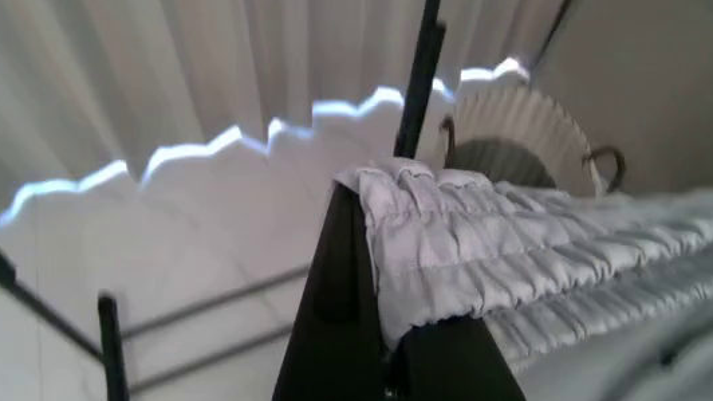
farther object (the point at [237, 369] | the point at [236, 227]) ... The point at [236, 227]
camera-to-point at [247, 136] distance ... 1.49 meters
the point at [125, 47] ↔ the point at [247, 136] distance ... 0.48 meters
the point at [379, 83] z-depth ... 1.63 meters
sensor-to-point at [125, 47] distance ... 1.11 meters
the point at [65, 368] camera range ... 1.01 meters
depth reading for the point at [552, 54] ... 1.58 meters
